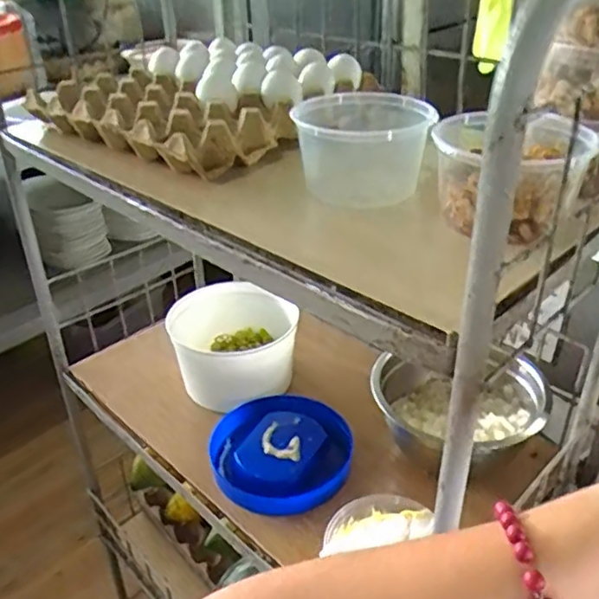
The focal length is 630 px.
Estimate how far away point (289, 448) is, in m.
0.73
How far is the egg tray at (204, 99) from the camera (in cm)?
69.7
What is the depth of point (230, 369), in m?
0.78
